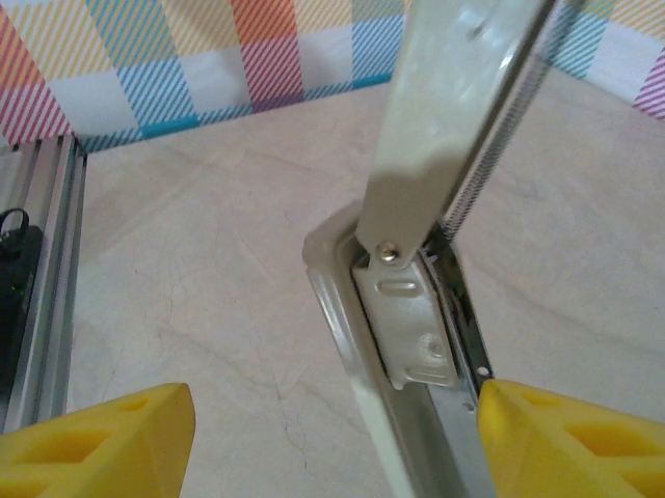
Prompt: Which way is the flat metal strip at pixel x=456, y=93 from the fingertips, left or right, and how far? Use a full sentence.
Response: Measured sideways from the fingers, the position of the flat metal strip at pixel x=456, y=93 is 0.020 meters to the right.

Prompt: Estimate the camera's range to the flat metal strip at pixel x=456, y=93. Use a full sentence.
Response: The flat metal strip at pixel x=456, y=93 appears at a camera distance of 0.069 meters.

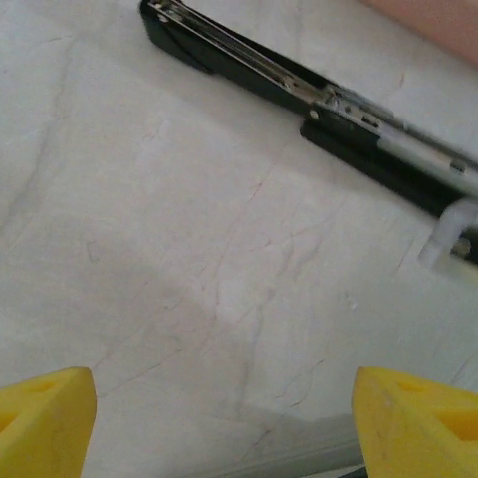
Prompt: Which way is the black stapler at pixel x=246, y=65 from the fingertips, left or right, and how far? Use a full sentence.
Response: Measured sideways from the fingers, the position of the black stapler at pixel x=246, y=65 is 0.016 meters to the right.

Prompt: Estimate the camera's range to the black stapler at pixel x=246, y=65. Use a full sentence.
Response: The black stapler at pixel x=246, y=65 appears at a camera distance of 0.250 meters.

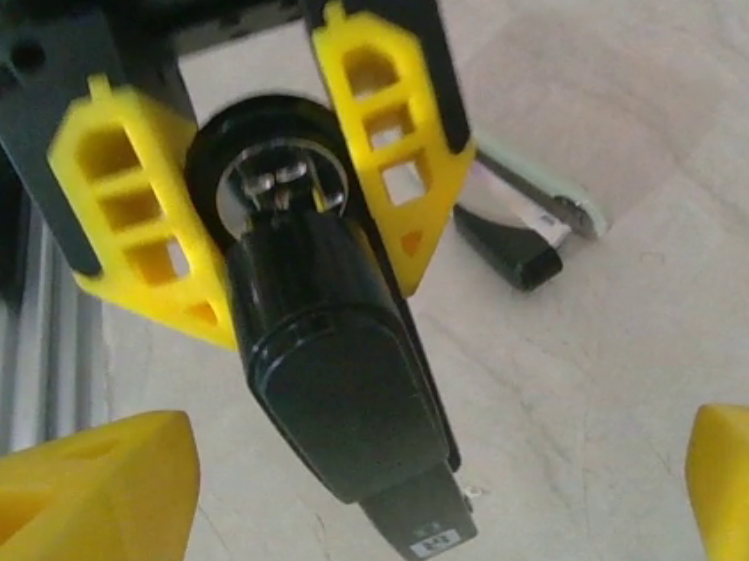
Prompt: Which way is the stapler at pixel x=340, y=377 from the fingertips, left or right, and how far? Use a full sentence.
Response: Measured sideways from the fingers, the position of the stapler at pixel x=340, y=377 is 0.016 meters to the left.

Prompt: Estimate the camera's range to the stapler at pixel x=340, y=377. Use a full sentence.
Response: The stapler at pixel x=340, y=377 appears at a camera distance of 0.114 meters.

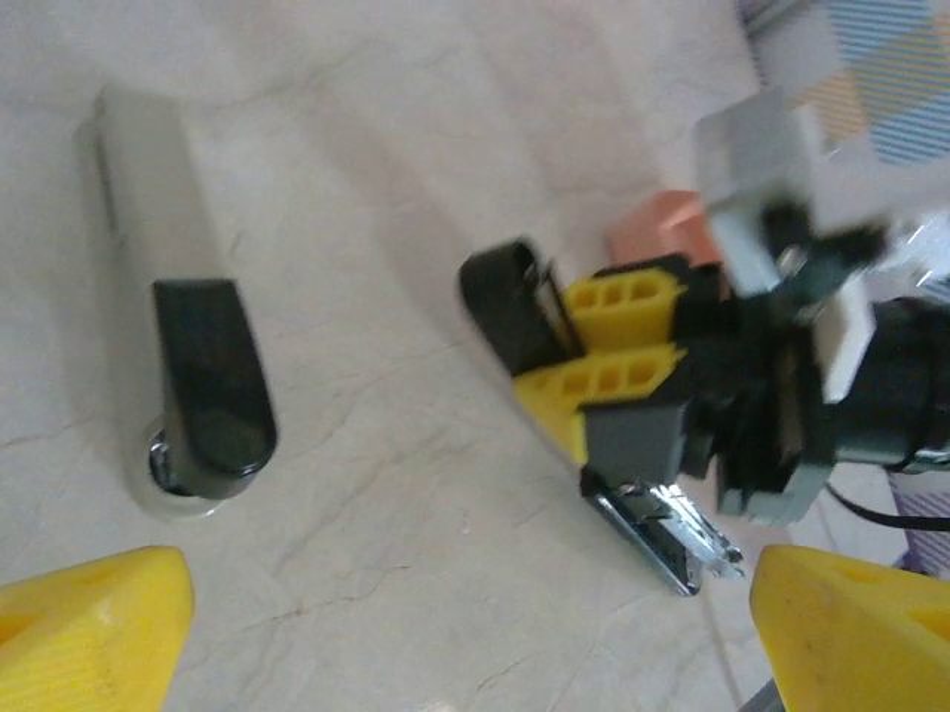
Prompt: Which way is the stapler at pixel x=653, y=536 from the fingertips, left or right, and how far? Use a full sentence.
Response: Measured sideways from the fingers, the position of the stapler at pixel x=653, y=536 is 0.104 meters to the right.

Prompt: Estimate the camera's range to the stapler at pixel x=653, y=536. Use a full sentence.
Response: The stapler at pixel x=653, y=536 appears at a camera distance of 0.325 meters.

